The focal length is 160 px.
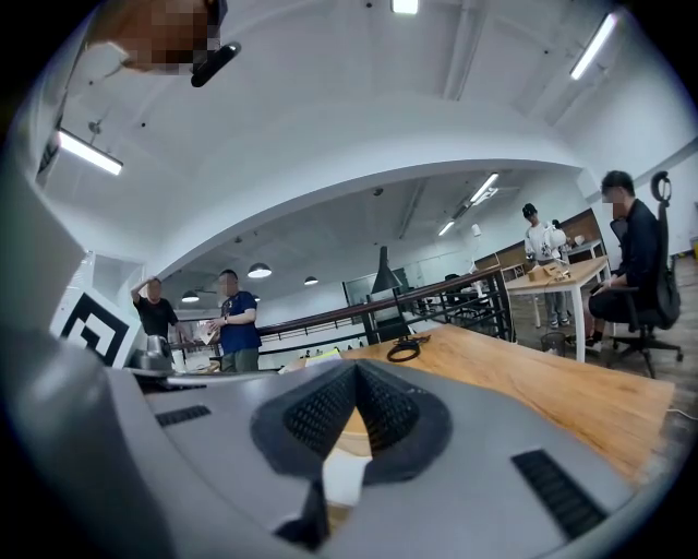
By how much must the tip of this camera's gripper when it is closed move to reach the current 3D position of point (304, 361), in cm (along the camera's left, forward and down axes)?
(27.7, 78.2, 43.7)

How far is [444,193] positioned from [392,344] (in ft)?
16.440

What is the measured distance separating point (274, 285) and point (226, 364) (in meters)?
5.886

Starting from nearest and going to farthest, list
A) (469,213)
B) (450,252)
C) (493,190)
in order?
(493,190) → (469,213) → (450,252)

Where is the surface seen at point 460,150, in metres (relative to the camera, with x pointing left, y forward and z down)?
(-1.197, 1.366, -1.429)

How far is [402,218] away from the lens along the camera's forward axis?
5333 mm

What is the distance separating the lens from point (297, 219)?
414.2 cm

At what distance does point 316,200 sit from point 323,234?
3720 mm

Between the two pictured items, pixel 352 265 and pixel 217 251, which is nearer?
pixel 217 251

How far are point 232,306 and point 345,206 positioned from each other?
365.8 cm

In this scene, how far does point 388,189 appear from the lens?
151.43 inches

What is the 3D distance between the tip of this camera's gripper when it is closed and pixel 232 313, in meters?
1.685

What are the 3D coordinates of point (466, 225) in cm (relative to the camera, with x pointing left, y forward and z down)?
(-443.0, 557.7, -207.9)

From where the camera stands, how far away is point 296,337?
271.50 inches

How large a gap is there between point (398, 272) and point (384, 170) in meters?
5.199

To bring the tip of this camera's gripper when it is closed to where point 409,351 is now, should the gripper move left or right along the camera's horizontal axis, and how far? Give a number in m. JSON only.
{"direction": "right", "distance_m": 0.258}

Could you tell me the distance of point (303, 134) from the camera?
162.0 cm

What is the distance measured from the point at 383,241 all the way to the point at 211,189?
221.71 inches

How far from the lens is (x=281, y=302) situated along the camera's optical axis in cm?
644.8

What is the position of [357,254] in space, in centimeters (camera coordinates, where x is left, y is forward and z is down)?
(-16.0, 648.5, -93.4)

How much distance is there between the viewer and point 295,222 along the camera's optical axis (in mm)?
4198

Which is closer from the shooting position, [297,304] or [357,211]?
[357,211]

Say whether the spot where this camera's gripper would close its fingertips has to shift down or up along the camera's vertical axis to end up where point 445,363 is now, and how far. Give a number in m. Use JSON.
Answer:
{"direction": "down", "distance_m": 0.227}

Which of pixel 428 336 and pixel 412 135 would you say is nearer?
pixel 428 336

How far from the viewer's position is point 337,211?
13.941 ft

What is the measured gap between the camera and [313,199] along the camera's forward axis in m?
1.556

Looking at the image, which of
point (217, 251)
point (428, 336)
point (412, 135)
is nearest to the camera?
point (428, 336)
